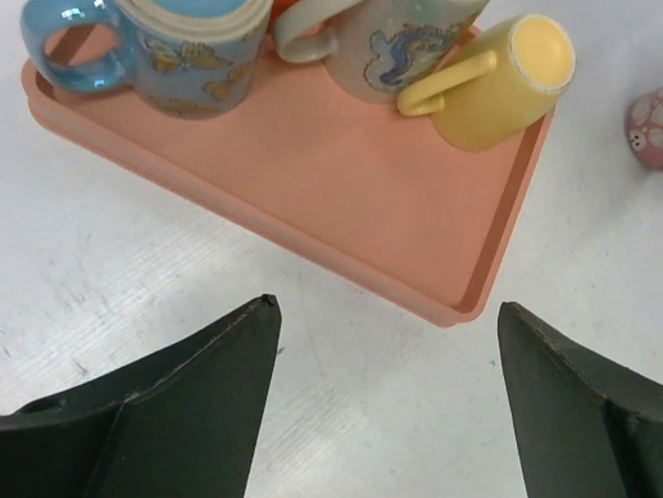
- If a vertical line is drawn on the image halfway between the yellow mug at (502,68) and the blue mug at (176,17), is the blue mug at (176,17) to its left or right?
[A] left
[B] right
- A
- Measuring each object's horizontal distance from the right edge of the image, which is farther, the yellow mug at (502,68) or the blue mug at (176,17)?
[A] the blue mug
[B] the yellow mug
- A
